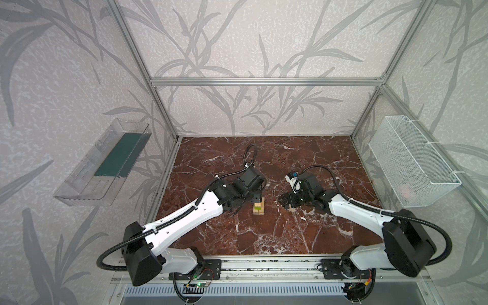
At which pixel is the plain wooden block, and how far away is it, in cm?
(256, 212), 88.4 cm
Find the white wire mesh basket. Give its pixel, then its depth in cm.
(416, 173), 64.8 cm
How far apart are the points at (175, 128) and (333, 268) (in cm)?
114.8
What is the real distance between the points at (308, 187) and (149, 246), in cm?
52.3
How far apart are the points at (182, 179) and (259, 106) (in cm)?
60.7
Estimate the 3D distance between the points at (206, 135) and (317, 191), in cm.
85.5
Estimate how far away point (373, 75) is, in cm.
96.3
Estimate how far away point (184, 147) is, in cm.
118.2
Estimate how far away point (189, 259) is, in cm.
60.6
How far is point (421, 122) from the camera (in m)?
0.779
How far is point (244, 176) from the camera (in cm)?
56.9
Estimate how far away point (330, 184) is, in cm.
101.0
